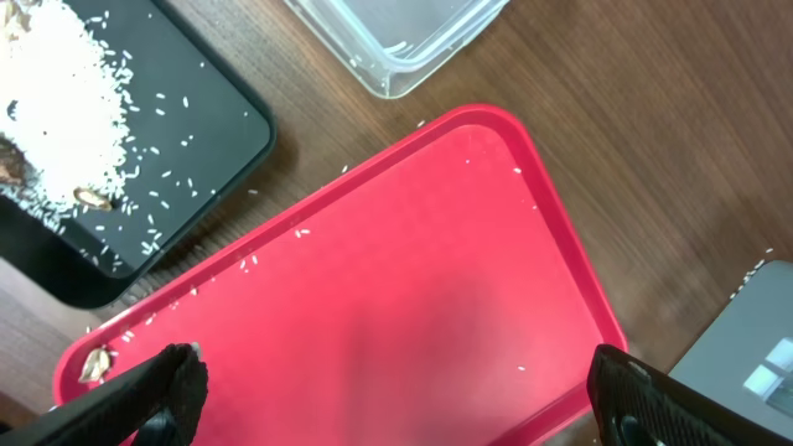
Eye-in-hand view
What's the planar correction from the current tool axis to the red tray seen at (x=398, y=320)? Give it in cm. right: 0.1, down: 15.1
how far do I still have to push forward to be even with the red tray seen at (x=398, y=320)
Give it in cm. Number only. 19.9
